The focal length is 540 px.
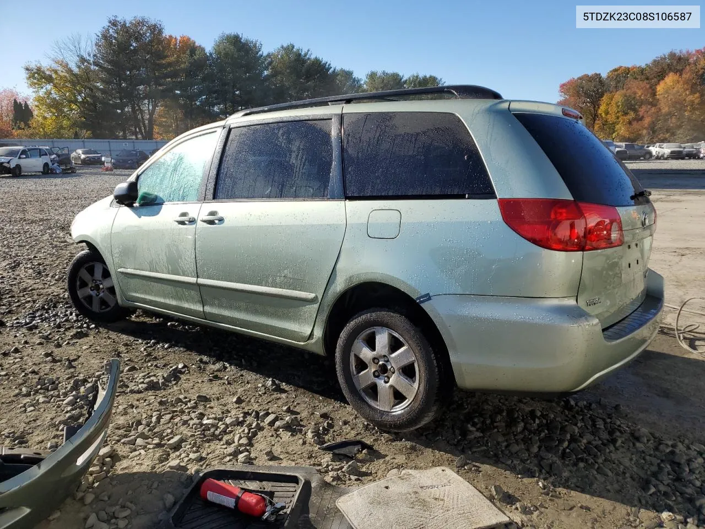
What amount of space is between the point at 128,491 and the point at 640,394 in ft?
10.3

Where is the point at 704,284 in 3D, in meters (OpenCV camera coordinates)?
(4.01, 0.22, 6.20)

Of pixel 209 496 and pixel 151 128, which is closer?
pixel 209 496

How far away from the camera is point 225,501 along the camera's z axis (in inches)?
96.5

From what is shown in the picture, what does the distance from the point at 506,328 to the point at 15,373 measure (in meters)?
3.44

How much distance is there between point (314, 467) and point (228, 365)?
5.09 ft

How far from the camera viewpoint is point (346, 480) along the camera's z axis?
2670 millimetres

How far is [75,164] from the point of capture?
4419 cm

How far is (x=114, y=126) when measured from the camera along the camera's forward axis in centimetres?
5797

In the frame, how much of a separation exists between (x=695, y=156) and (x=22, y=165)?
2105 inches

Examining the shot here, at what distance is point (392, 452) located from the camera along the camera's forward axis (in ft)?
9.60

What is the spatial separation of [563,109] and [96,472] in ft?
10.6

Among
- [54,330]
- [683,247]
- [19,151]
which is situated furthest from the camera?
[19,151]

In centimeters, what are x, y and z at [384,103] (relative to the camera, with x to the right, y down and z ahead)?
(19, -96, 323)

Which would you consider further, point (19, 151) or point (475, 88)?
point (19, 151)

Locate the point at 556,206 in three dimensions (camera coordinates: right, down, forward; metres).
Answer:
(0.96, -0.27, 2.55)

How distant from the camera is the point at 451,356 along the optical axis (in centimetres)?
275

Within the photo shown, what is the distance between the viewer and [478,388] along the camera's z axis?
9.07 feet

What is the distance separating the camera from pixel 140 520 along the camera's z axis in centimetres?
239

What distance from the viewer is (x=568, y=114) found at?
10.5 feet

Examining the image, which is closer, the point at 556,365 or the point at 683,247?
the point at 556,365

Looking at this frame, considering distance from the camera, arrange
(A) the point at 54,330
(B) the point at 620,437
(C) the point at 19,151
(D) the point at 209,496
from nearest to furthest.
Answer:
(D) the point at 209,496, (B) the point at 620,437, (A) the point at 54,330, (C) the point at 19,151

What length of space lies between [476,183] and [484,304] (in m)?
0.61
